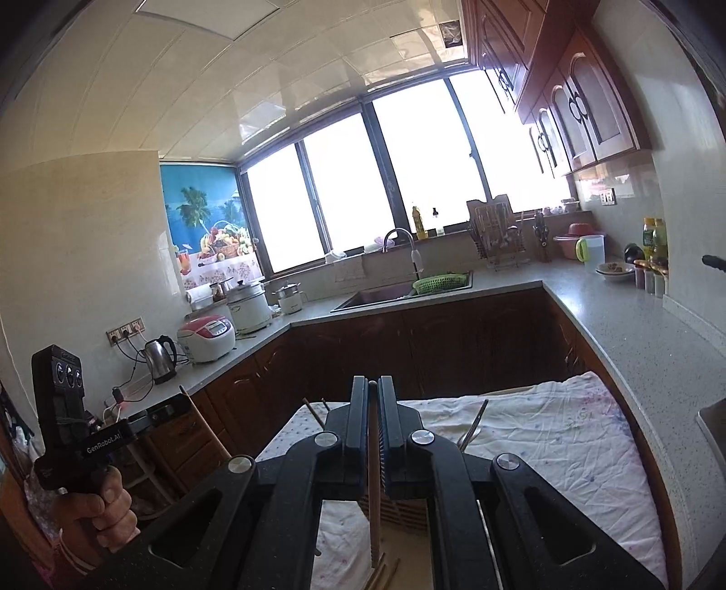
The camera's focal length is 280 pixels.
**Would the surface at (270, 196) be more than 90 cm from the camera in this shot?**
Yes.

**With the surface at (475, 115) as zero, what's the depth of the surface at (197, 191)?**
Roughly 28 cm farther from the camera.

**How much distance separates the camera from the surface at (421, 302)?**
Maybe 134 cm.

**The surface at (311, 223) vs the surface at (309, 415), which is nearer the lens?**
The closer one is the surface at (309, 415).

